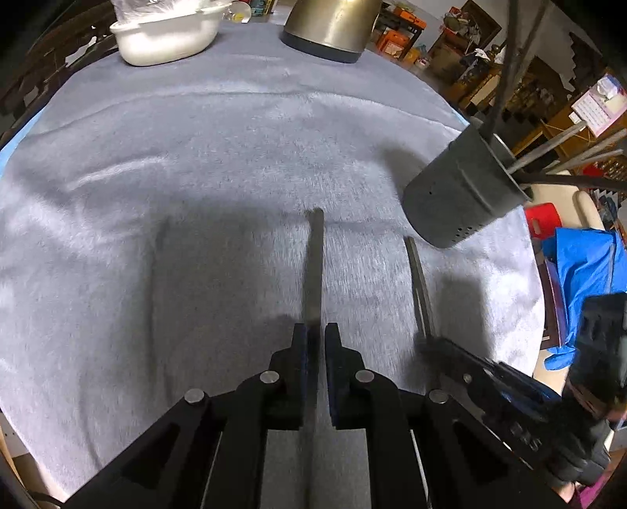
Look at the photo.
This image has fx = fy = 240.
the depth at the surface at <157, 158>? I need it in mm.
139 millimeters

What's the 3D distance the surface at <247, 209> to the surface at <121, 347>? I need it in mm.
116 millimeters

Which is nearer in depth, the surface at <145, 402> or the surface at <338, 173>?
the surface at <145, 402>

Compute the norm of the vector from the surface at <513, 206> to the surface at <338, 173>. I need it in mm.
142 millimeters

Determine whether the surface at <261, 86> or the surface at <513, 206> is closer to the camera.
the surface at <513, 206>

how far between the surface at <145, 402> and the surface at <261, 86>
I need it in mm.
298 millimeters

